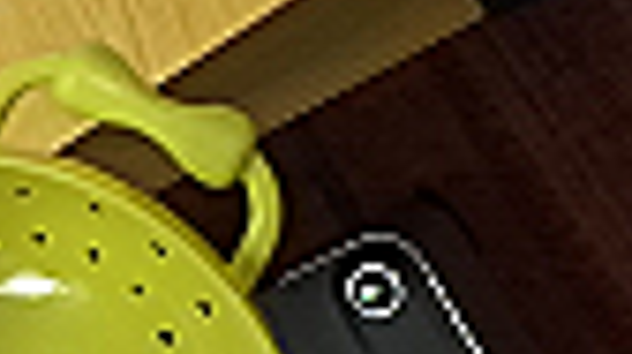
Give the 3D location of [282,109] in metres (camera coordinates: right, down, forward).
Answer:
(-0.015, -0.029, 0.288)

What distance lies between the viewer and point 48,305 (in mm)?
166

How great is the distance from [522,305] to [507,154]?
0.195 m

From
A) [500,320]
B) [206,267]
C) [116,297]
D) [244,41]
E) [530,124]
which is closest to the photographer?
[206,267]

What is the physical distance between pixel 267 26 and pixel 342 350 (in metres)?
0.560

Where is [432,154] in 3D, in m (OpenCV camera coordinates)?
(0.153, -0.030, 0.954)

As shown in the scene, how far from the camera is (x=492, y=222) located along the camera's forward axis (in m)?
0.934

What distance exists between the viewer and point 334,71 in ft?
0.872

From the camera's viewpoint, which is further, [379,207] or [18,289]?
[379,207]

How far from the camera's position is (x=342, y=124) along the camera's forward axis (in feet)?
3.253

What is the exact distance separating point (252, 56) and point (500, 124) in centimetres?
75.3

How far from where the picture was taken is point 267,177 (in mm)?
143

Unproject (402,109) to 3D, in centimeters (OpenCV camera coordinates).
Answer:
(11.4, -9.3, 96.2)

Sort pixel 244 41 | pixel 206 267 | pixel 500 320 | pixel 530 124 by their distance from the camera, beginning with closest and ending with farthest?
pixel 206 267, pixel 244 41, pixel 500 320, pixel 530 124

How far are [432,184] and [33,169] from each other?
0.854 meters

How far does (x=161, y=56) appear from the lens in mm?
200

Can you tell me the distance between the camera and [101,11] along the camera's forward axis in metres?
0.207

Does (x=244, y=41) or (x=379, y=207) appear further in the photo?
(x=379, y=207)

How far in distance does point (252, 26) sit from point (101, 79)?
6.6cm

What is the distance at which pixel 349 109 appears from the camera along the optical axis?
99.1cm

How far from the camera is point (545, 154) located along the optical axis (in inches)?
35.75

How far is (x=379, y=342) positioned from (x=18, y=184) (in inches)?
23.08

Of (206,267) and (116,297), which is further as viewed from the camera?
(116,297)
